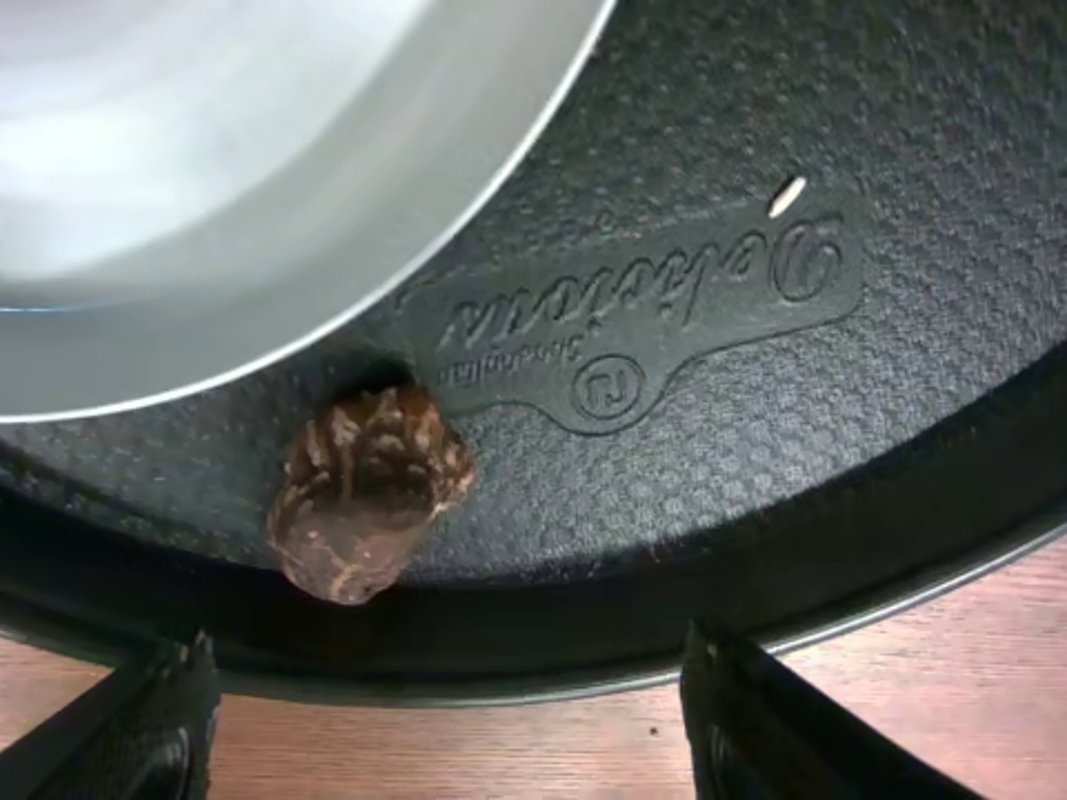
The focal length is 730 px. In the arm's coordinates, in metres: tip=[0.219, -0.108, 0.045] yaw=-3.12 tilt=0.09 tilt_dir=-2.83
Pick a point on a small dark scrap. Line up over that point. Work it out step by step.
Small dark scrap: pixel (381, 463)
Going straight down, the gripper lands at: (434, 516)
Offset right in the image ≈ -0.009 m
Offset up in the image ≈ 0.008 m
Image right, in the arm's axes = (cos(yaw), sin(yaw)) = (cos(-3.12), sin(-3.12)) = (-1.000, -0.022)
Image up, in the arm's axes = (-sin(yaw), cos(yaw)) = (0.022, -1.000)
Move = offset right × image right + offset up × image up = -0.009 × (-1.000, -0.022) + 0.008 × (0.022, -1.000) = (0.009, -0.008) m
New position = tip + move = (0.219, -0.108) + (0.009, -0.008) = (0.228, -0.116) m
Length of the move = √(0.009² + (-0.008)²) = 0.012 m
Lined up before the move (within 0.02 m)? 0.012 < 0.02, so yes
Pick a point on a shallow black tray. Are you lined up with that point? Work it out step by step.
Shallow black tray: pixel (796, 407)
Going straight down, the gripper lands at: (434, 516)
Offset right in the image ≈ 0.074 m
Offset up in the image ≈ 0.009 m
Image right, in the arm's axes = (cos(yaw), sin(yaw)) = (cos(-3.12), sin(-3.12)) = (-1.000, -0.022)
Image up, in the arm's axes = (-sin(yaw), cos(yaw)) = (0.022, -1.000)
Move = offset right × image right + offset up × image up = 0.074 × (-1.000, -0.022) + 0.009 × (0.022, -1.000) = (-0.074, -0.011) m
New position = tip + move = (0.219, -0.108) + (-0.074, -0.011) = (0.145, -0.119) m
Length of the move = √((-0.074)² + (-0.011)²) = 0.075 m
Lined up (within 0.02 m)? 0.075 ≥ 0.02, so no
